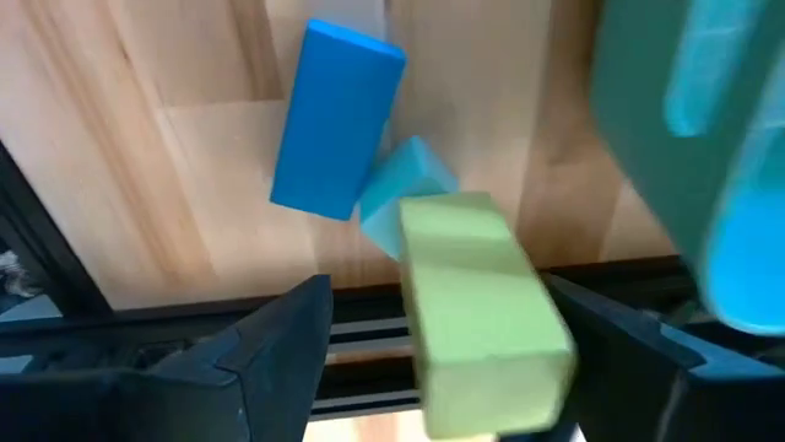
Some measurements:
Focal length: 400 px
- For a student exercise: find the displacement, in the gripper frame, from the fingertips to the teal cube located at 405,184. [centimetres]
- Left: 1 cm; up: 2 cm; forward: 3 cm.
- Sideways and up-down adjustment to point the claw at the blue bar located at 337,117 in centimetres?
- Left: 3 cm; up: 4 cm.
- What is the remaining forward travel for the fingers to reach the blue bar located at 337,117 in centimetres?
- 4 cm.
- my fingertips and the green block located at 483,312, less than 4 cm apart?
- Yep.
